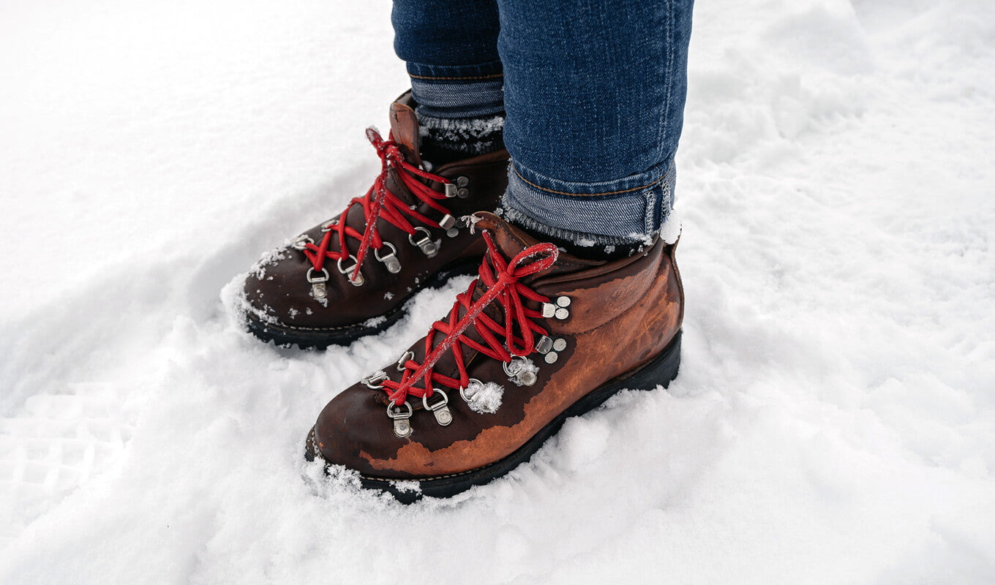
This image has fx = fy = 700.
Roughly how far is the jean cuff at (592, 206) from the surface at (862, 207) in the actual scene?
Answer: 20.0 inches
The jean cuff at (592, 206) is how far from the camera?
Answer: 18.5 inches
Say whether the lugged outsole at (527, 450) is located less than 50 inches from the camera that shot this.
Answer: yes
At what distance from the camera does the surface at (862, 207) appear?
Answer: 32.2 inches
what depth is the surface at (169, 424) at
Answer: 23.3 inches
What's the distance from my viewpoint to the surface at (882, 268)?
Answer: 28.6 inches
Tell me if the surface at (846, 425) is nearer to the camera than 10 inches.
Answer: no
